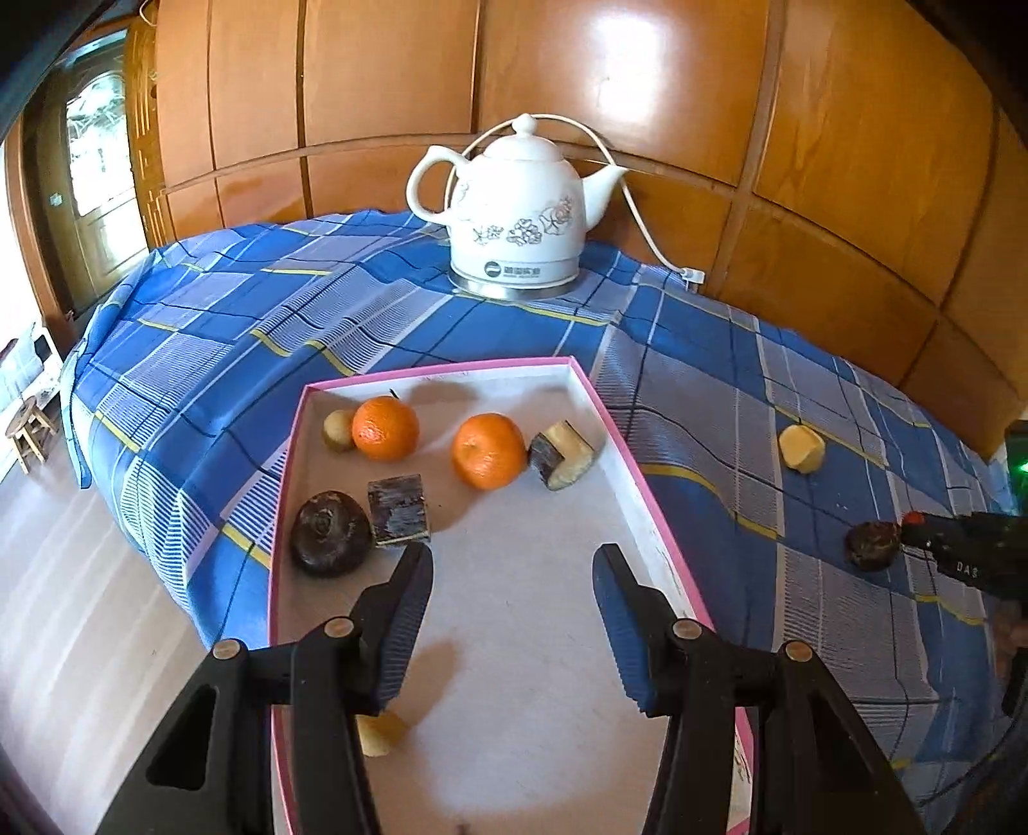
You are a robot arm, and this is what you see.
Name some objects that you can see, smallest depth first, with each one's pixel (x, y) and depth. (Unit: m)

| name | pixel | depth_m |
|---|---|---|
| yellow potato piece | [378, 735] | 0.117 |
| white tray | [520, 714] | 0.145 |
| dark purple round vegetable | [331, 533] | 0.173 |
| eggplant chunk | [397, 505] | 0.175 |
| eggplant chunk | [558, 453] | 0.208 |
| small brown potato | [336, 432] | 0.221 |
| yellow potato piece | [803, 450] | 0.252 |
| white ceramic electric kettle | [520, 216] | 0.329 |

